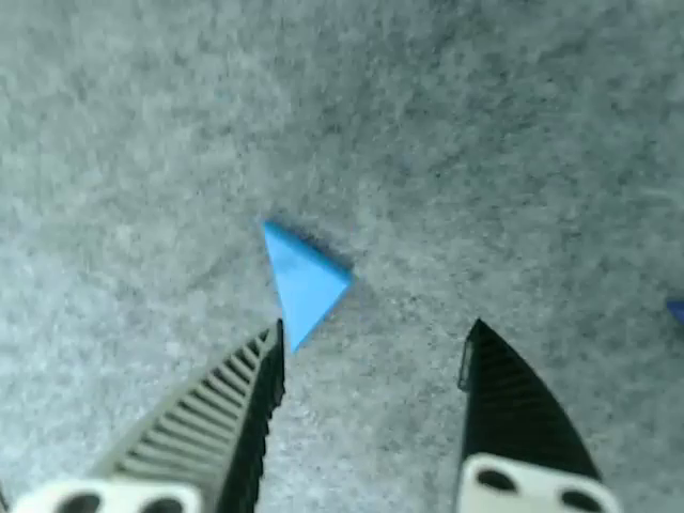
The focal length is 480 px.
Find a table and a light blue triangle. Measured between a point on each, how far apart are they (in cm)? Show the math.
Table: at (533, 127), depth ≈ 14.4 cm
Light blue triangle: at (305, 280), depth ≈ 15.5 cm
Gap in the image plane ≈ 8.3 cm
Depth gap = 15.5 - 14.4 = 1.1 cm
Straight-line distance = sqrt(gap in the image plane^2 + depth gap^2) = sqrt(8.3^2 + 1.1^2) = 8.4 cm
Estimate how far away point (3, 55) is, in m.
0.143
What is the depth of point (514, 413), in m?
0.089
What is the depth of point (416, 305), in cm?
16.6
